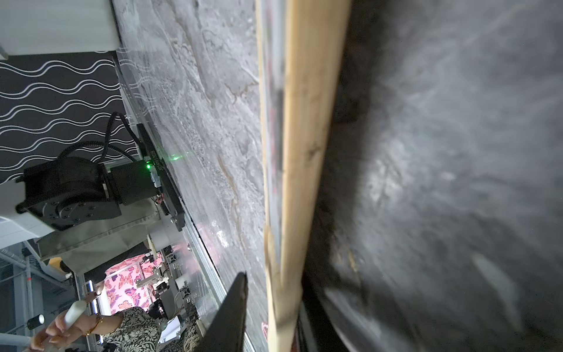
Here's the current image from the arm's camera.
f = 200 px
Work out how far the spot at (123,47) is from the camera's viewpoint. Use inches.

~11.4in.

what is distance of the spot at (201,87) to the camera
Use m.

~0.115m.

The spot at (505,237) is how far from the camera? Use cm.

~3.3cm.

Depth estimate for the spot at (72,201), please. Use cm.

~25.4cm.

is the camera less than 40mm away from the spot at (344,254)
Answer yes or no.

No.

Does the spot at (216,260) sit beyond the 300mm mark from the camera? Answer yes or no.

No.

